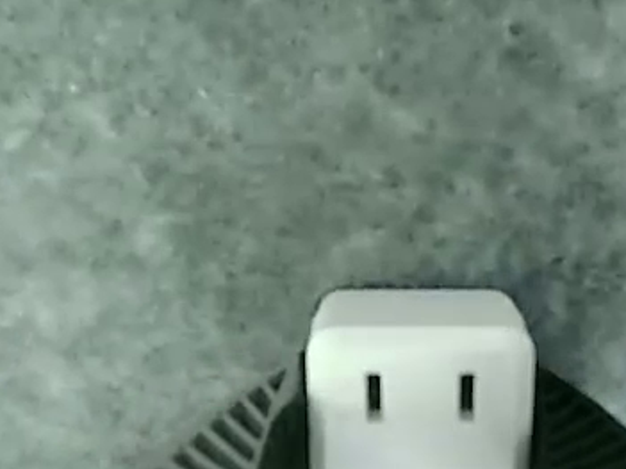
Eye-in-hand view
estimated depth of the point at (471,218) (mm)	104
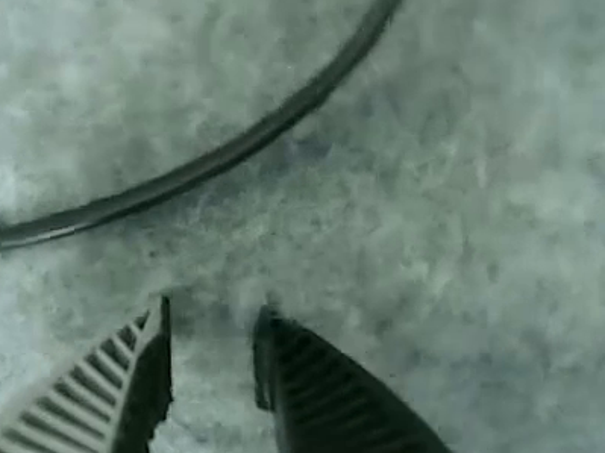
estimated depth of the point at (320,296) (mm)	107
